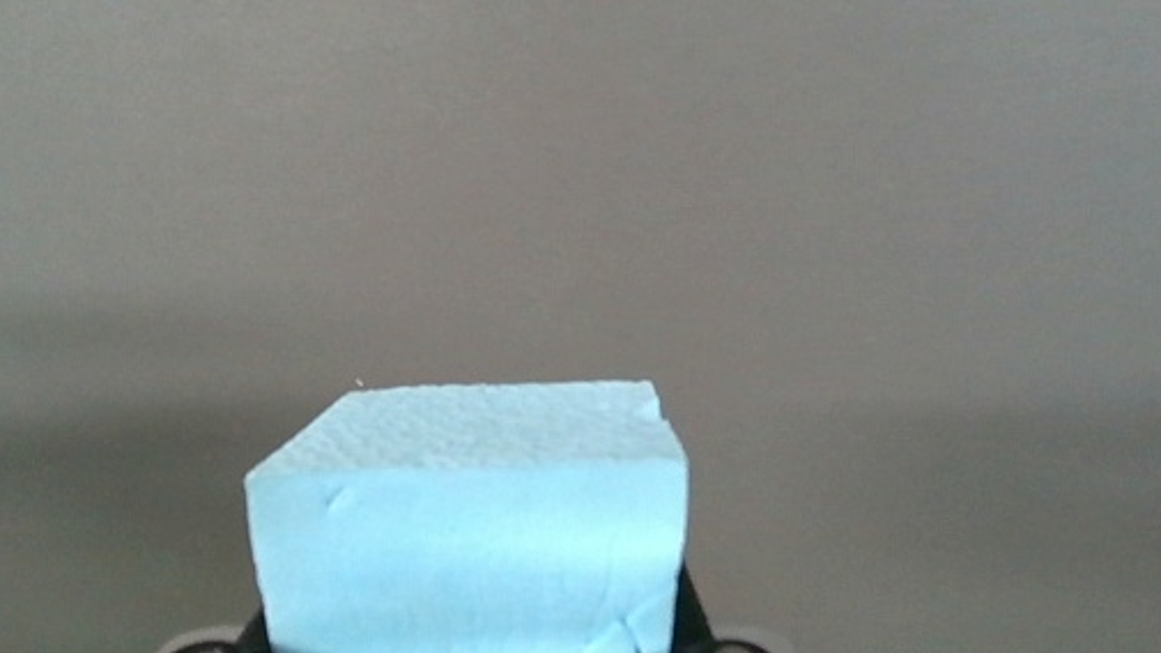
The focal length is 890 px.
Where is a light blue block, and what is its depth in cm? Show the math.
Position in the image: (467, 550)
Endpoints: (265, 604), (672, 604)
Size in pixels = 672 − 265 = 407 px
Real size ≈ 5.9 cm
Depth = focal length × real size / size in pixels = 890 × 5.9 / 407 = 12.9 cm
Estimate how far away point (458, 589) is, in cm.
13.0
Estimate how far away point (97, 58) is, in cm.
49.7
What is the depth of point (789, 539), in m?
0.487
